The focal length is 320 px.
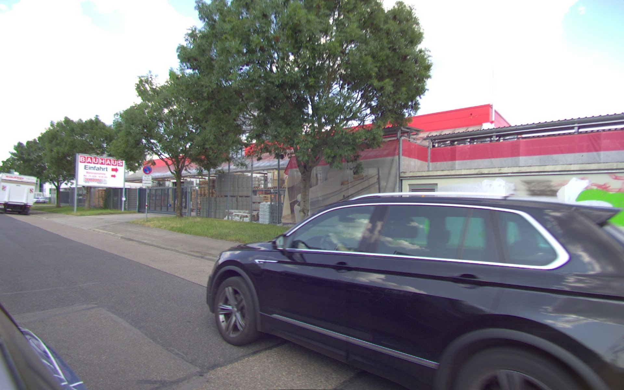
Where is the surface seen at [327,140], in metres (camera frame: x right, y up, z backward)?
(0.69, 1.74, -10.97)

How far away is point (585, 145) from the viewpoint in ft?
39.5

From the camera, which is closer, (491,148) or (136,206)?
(491,148)

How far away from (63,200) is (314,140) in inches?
2443

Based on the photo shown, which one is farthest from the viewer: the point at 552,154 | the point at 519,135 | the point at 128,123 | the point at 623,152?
the point at 128,123

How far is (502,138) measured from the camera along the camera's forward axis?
13.9 m

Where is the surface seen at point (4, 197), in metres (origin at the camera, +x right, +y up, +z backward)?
(-27.88, -0.30, -29.88)

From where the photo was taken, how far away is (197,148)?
18.3 metres

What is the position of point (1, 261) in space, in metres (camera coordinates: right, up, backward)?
(-7.05, -1.51, -7.49)

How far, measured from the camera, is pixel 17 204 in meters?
30.6

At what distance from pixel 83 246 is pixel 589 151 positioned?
1794 centimetres

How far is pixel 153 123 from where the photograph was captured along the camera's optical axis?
17.7m

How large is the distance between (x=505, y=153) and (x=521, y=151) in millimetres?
603

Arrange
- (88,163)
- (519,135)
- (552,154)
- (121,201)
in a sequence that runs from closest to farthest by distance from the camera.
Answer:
(552,154) < (519,135) < (88,163) < (121,201)

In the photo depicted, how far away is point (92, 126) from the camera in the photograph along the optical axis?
3296cm

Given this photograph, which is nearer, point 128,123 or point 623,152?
point 623,152

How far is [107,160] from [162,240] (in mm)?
24681

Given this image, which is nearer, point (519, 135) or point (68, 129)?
point (519, 135)

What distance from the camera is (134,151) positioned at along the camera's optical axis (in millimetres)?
18653

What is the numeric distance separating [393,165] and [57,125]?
3462 centimetres

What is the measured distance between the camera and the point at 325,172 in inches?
637

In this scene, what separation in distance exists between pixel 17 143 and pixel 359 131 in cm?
5054

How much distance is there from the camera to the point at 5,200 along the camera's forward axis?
98.1 ft
